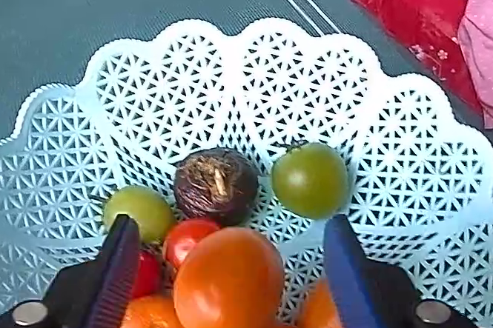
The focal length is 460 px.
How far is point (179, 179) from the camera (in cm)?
20.4
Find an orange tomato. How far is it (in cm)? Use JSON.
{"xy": [230, 286], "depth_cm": 12.8}
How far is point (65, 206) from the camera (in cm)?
19.4
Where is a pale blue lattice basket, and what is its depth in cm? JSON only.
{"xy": [308, 86], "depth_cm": 22.7}
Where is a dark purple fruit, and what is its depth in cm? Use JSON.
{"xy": [216, 186], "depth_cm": 19.4}
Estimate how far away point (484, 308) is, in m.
0.136
